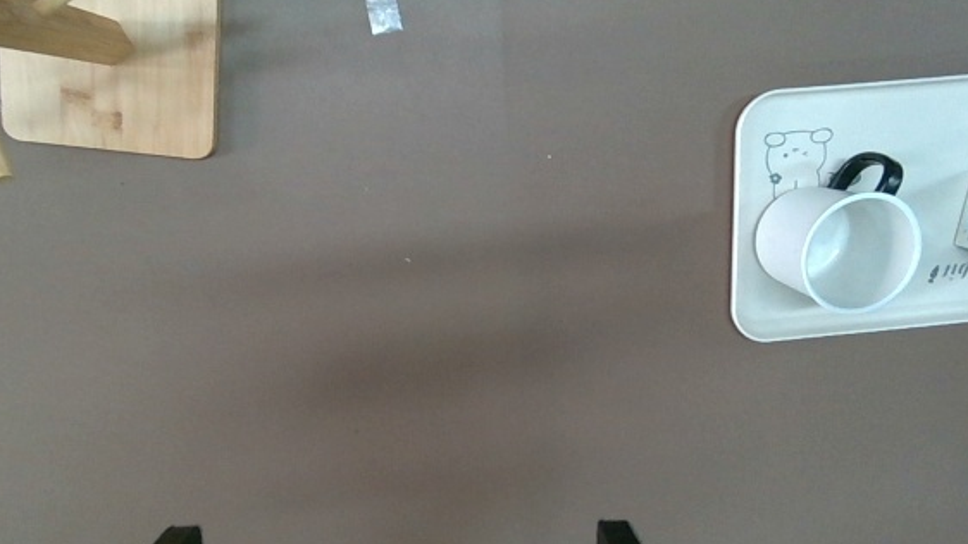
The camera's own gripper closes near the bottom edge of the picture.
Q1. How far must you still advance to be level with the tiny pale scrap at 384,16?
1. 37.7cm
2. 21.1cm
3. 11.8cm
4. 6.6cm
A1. 1

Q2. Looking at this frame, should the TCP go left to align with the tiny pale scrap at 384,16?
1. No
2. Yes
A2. 2

